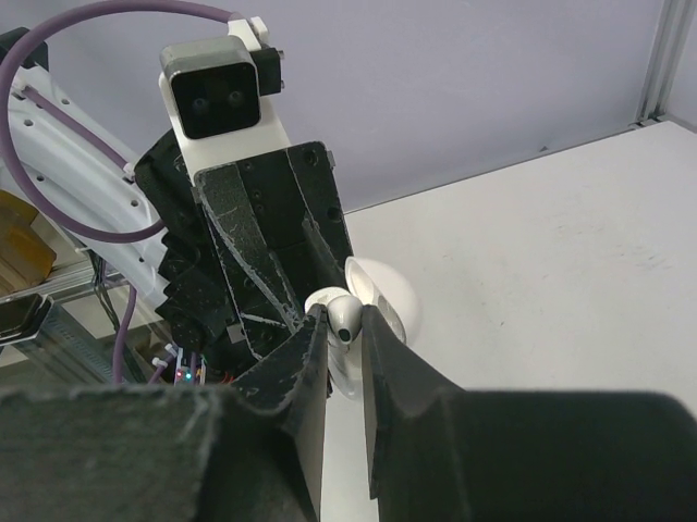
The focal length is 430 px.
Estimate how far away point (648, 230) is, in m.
0.533
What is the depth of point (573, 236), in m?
0.552
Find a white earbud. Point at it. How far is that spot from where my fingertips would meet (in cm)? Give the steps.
Where the fingertips would meet: at (346, 314), depth ≈ 14.9 cm
White earbud: at (344, 309), depth ≈ 14.2 cm
Forward = object depth - fingertip depth = 14.2 - 14.9 = -0.7 cm
Right of the fingertips ≈ 0.0 cm
Down from the fingertips ≈ -0.2 cm
Total distance = sqrt(forward^2 + right^2 + down^2) = sqrt((-0.7)^2 + 0.0^2 + (-0.2)^2) = 0.7 cm
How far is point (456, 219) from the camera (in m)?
0.628
